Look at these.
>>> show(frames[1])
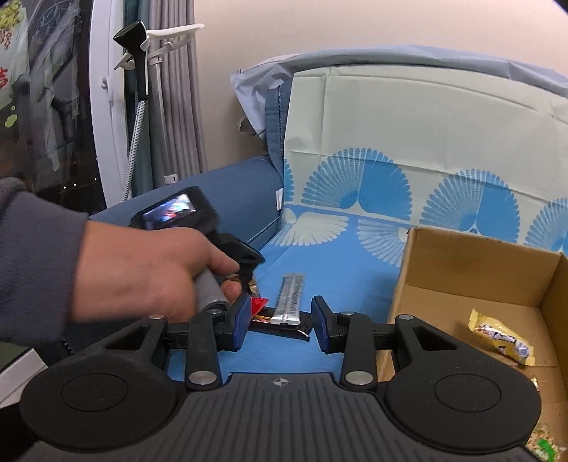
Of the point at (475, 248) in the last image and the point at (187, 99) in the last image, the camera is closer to the point at (475, 248) in the last image.
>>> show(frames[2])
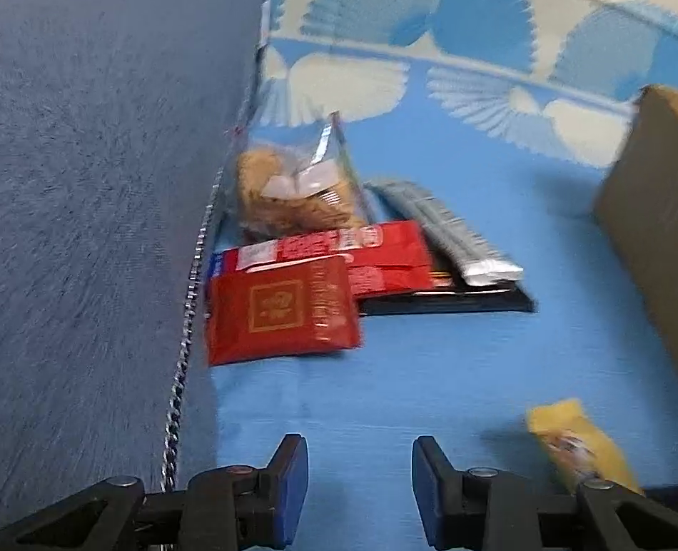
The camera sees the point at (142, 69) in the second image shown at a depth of 19 centimetres.
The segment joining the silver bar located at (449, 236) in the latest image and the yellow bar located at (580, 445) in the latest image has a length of 16 centimetres.
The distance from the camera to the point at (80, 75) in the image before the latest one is 70 centimetres.
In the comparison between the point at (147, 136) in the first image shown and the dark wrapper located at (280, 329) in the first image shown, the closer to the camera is the dark wrapper located at (280, 329) in the first image shown.
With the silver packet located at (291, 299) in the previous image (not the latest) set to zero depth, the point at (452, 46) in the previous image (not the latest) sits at 10 centimetres.
